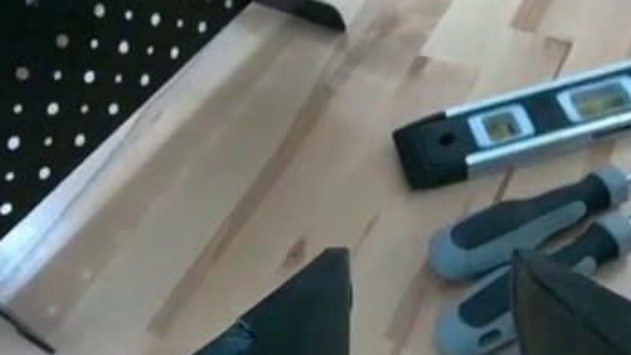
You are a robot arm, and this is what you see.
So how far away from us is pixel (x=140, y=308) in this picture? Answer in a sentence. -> The camera depth at pixel (x=140, y=308) is 309 mm.
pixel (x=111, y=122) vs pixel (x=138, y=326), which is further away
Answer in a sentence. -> Of pixel (x=111, y=122) and pixel (x=138, y=326), the more distant from the viewpoint is pixel (x=111, y=122).
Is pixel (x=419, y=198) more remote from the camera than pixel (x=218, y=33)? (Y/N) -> N
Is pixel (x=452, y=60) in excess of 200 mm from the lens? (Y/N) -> Y
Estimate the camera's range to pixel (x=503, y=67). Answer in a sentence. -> The photo places pixel (x=503, y=67) at a depth of 352 mm.
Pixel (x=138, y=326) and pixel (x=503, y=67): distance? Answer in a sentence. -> From pixel (x=138, y=326) to pixel (x=503, y=67) it is 253 mm.
